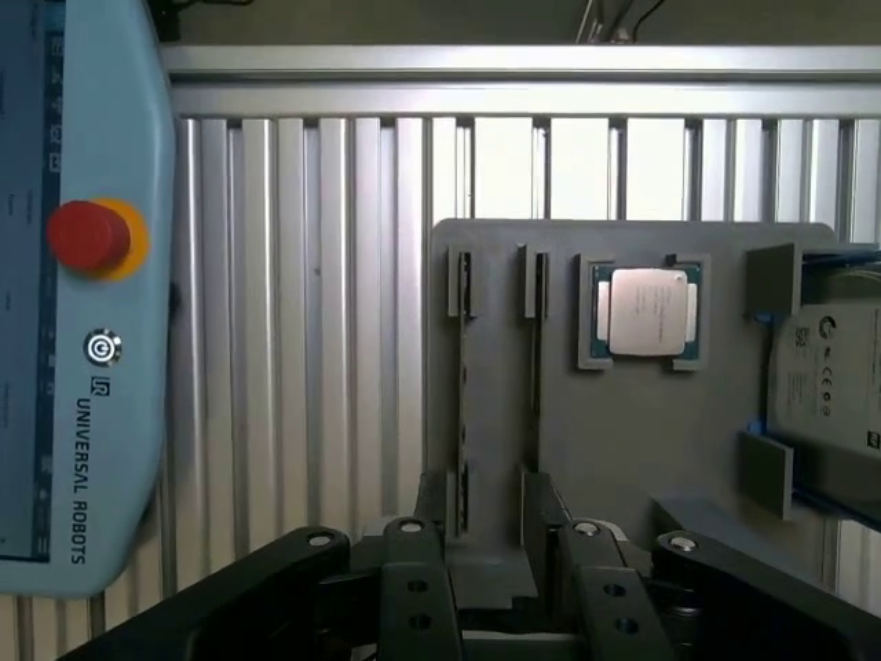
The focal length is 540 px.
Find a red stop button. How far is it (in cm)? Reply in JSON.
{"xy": [90, 237], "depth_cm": 22.3}
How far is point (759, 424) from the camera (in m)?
0.278
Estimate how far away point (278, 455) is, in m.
0.289
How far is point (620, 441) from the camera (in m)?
0.280
